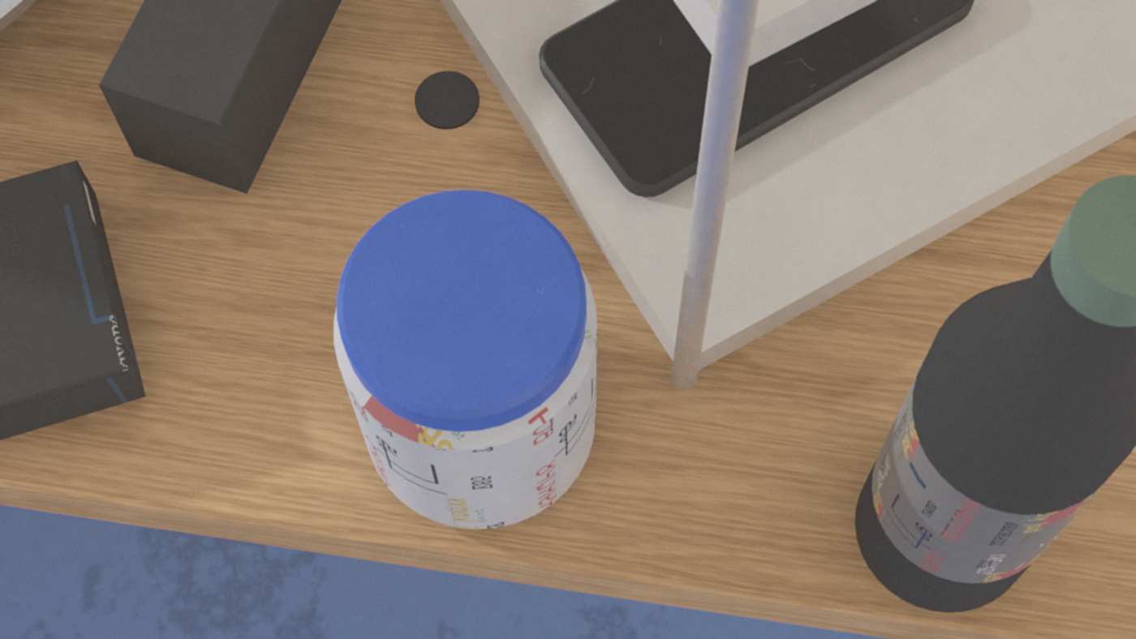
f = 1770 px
The estimated depth of the coin at (447, 100) from the camera is 26.4 inches.
From the lens, point (1021, 504) is about 18.9 inches away.
The distance from the camera to point (10, 127) exceeds that to the jar at (470, 357) by 6.1 inches.
Of point (852, 598) and the bottle at (1011, 418), the more remote from the camera is point (852, 598).
Between point (311, 32) and point (970, 599), the one closer to the camera is point (970, 599).
The camera's distance to point (996, 43) comes out to 26.0 inches.
Point (125, 49) sits 24.4 inches from the camera.
